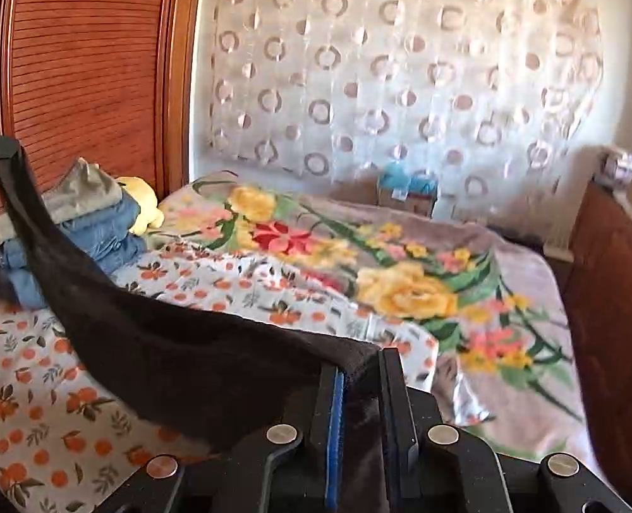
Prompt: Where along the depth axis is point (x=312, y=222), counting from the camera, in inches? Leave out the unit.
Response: 55.6

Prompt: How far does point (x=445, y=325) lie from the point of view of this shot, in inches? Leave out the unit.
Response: 38.8

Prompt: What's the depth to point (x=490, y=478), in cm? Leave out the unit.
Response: 5.9

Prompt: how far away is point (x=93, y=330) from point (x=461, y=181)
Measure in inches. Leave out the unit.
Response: 81.9

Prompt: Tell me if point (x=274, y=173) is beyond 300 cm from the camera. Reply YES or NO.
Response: NO

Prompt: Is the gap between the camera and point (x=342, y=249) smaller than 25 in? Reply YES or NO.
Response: NO

